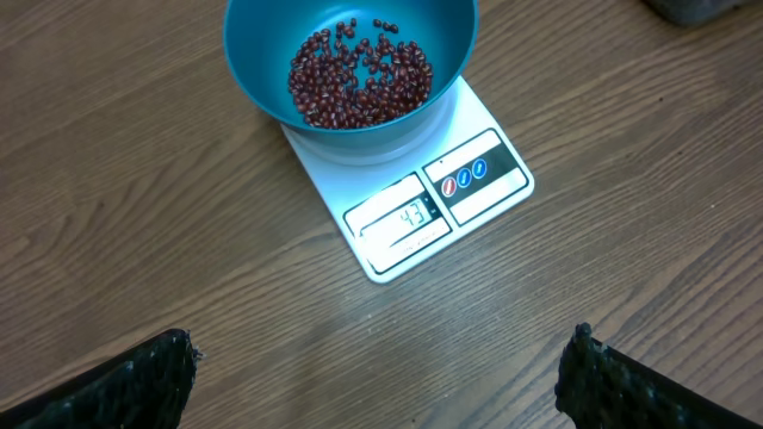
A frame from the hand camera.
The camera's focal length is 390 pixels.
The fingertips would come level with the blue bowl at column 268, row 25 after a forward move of 253 millimetres.
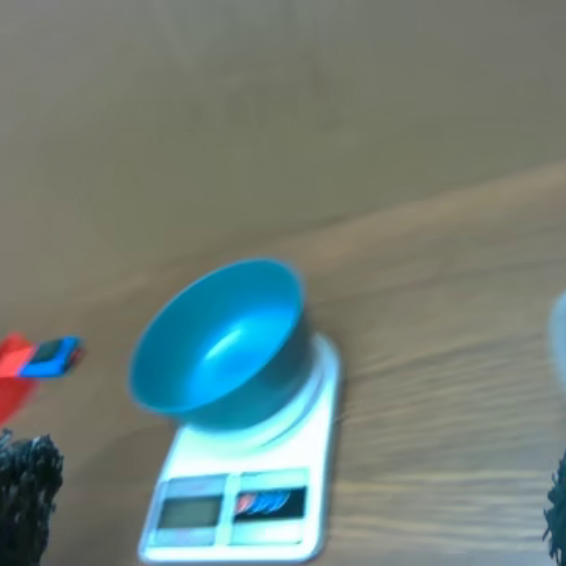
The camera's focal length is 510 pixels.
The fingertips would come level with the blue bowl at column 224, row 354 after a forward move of 357 millimetres.
